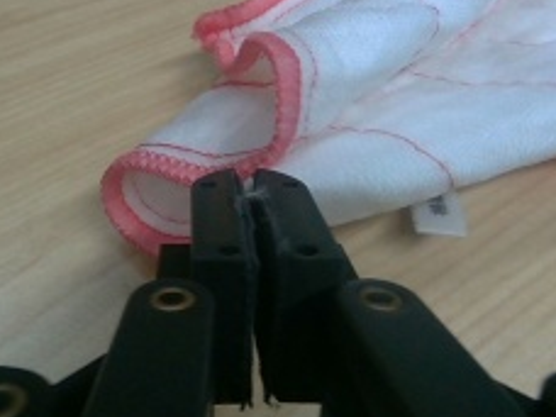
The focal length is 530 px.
For this photo, is the spot at column 271, row 298 or the spot at column 152, row 208 closer to the camera?
A: the spot at column 271, row 298
B: the spot at column 152, row 208
A
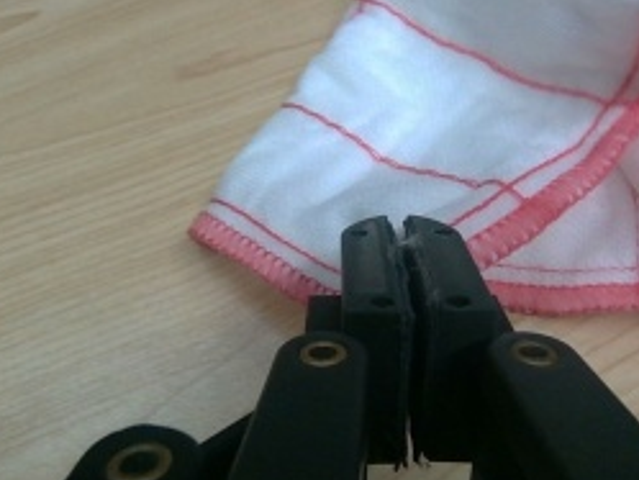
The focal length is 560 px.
For this photo, is the spot at column 193, row 24 or the spot at column 601, row 124 closer to the camera?
A: the spot at column 193, row 24
B: the spot at column 601, row 124
B
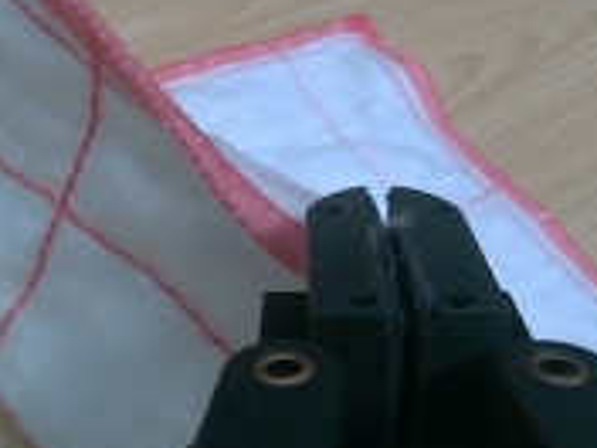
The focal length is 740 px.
For this photo, is the spot at column 456, row 45 or the spot at column 39, row 347 closer to the camera?
A: the spot at column 39, row 347
B: the spot at column 456, row 45
A
